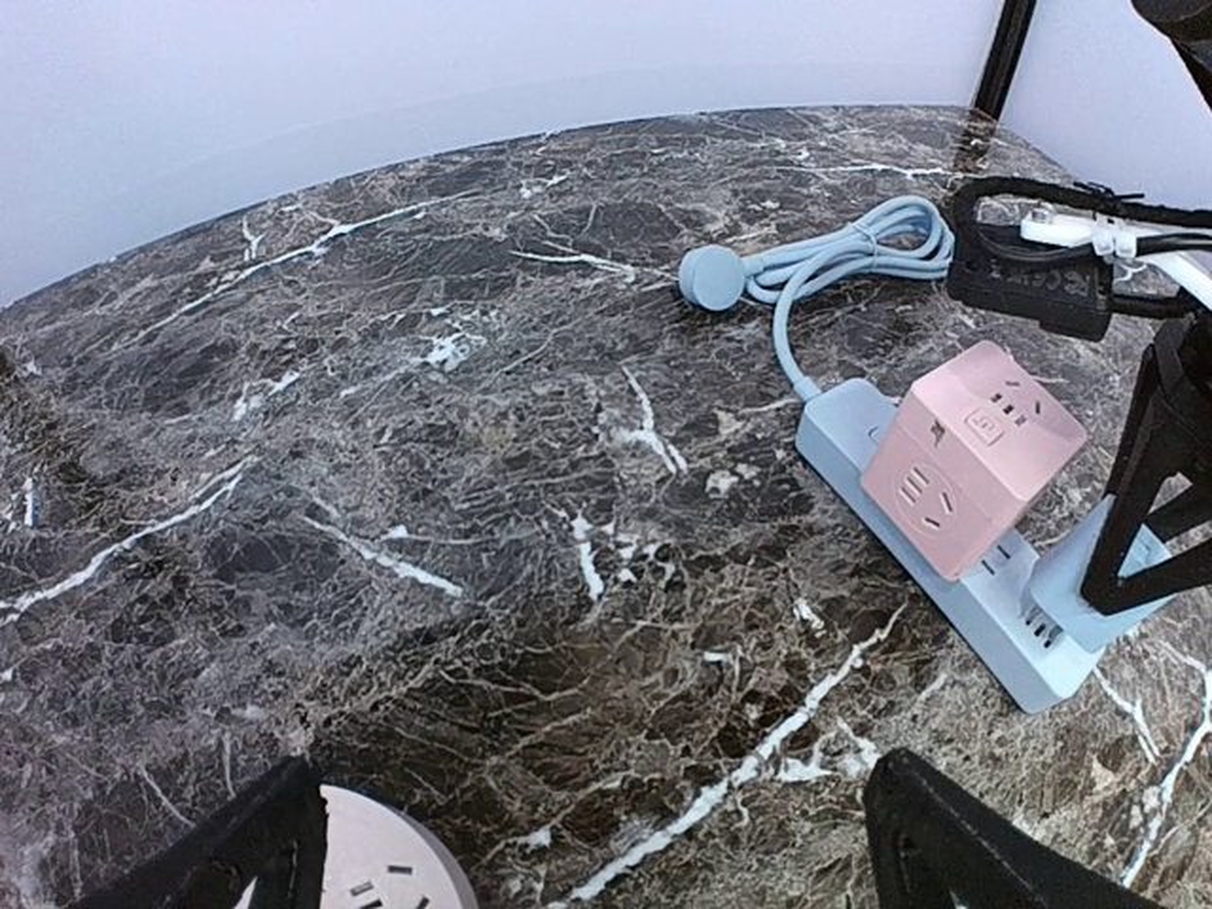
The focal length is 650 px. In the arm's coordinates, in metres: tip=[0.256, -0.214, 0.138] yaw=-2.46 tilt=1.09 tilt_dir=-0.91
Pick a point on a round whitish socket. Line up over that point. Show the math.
Round whitish socket: at (379, 875)
Where the gripper would land: (589, 853)
Gap right in the picture ~ -0.065 m
Gap up in the picture ~ -0.013 m
Picture right, in the arm's axes = (cos(yaw), sin(yaw)) = (cos(-2.46), sin(-2.46)) = (-0.777, -0.630)
Picture up, in the arm's axes = (-sin(yaw), cos(yaw)) = (0.630, -0.777)
Move = gap right * picture right + gap up * picture up = -0.065 * (-0.777, -0.630) + (-0.013) * (0.630, -0.777) = (0.042, 0.051) m
Target = tip + move = (0.256, -0.214) + (0.042, 0.051) = (0.298, -0.163) m
Distance to move = sqrt(0.042**2 + 0.051**2) = 0.066 m
Lined up to begin with (within 0.02 m)? 0.066 >= 0.02, so no
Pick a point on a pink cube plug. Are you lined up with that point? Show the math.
Pink cube plug: at (976, 455)
Where the gripper would land: (589, 853)
Gap right in the picture ~ 0.127 m
Gap up in the picture ~ 0.104 m
Picture right, in the arm's axes = (cos(yaw), sin(yaw)) = (cos(-2.46), sin(-2.46)) = (-0.777, -0.630)
Picture up, in the arm's axes = (-sin(yaw), cos(yaw)) = (0.630, -0.777)
Move = gap right * picture right + gap up * picture up = 0.127 * (-0.777, -0.630) + 0.104 * (0.630, -0.777) = (-0.033, -0.161) m
Target = tip + move = (0.256, -0.214) + (-0.033, -0.161) = (0.223, -0.375) m
Distance to move = sqrt((-0.033)**2 + (-0.161)**2) = 0.164 m
Lined up (within 0.02 m)? 0.164 >= 0.02, so no
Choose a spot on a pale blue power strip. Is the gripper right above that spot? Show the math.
Pale blue power strip: at (913, 550)
Where the gripper would land: (589, 853)
Gap right in the picture ~ 0.136 m
Gap up in the picture ~ 0.109 m
Picture right, in the arm's axes = (cos(yaw), sin(yaw)) = (cos(-2.46), sin(-2.46)) = (-0.777, -0.630)
Picture up, in the arm's axes = (-sin(yaw), cos(yaw)) = (0.630, -0.777)
Move = gap right * picture right + gap up * picture up = 0.136 * (-0.777, -0.630) + 0.109 * (0.630, -0.777) = (-0.037, -0.170) m
Target = tip + move = (0.256, -0.214) + (-0.037, -0.170) = (0.219, -0.384) m
Distance to move = sqrt((-0.037)**2 + (-0.170)**2) = 0.174 m
Lined up (within 0.02 m)? 0.174 >= 0.02, so no
